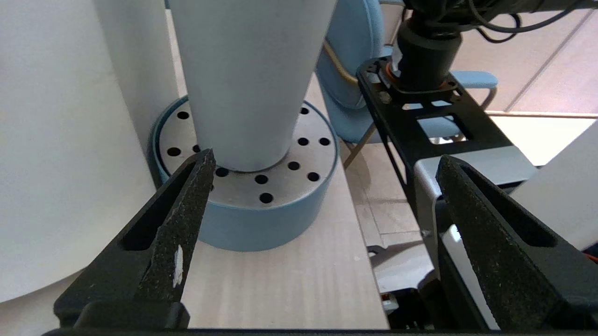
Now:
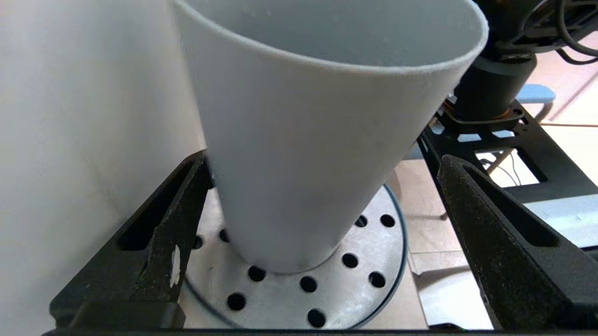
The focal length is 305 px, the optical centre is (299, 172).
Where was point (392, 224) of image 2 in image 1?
[328, 143]
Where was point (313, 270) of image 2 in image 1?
[266, 171]
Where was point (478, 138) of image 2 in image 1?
[420, 106]
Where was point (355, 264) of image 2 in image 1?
[297, 168]
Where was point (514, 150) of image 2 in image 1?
[450, 117]
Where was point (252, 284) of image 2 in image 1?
[218, 178]
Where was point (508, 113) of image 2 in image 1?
[443, 85]
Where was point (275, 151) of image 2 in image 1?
[222, 39]
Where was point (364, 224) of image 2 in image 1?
[306, 143]
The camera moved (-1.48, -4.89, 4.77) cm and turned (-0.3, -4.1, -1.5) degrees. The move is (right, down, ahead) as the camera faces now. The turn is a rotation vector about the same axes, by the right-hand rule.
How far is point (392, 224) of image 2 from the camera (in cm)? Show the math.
In image 1: (328, 143)
Lens distortion: small
Corrected for the turn = (328, 143) rotated by (0.3, 4.1, 1.5) degrees = (351, 142)
Disparity in y = 142 - 224 = -82 px
Pixels from centre = 142 - 172 = -30 px
Depth = (focal length * move down - pixels from centre * move ahead) / disparity = (305 * (-4.89) - (-30) * 4.77) / (-82) = (-1491.45 - (-143.1)) / (-82) = -1348.35 / (-82) = 16.4 cm
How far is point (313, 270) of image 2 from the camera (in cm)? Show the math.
In image 1: (266, 171)
Lens distortion: small
Corrected for the turn = (266, 171) rotated by (0.3, 4.1, 1.5) degrees = (288, 169)
Disparity in y = 169 - 270 = -101 px
Pixels from centre = 169 - 172 = -3 px
Depth = (focal length * move down - pixels from centre * move ahead) / disparity = (305 * (-4.89) - (-3) * 4.77) / (-101) = (-1491.45 - (-14.31)) / (-101) = -1477.14 / (-101) = 14.6 cm
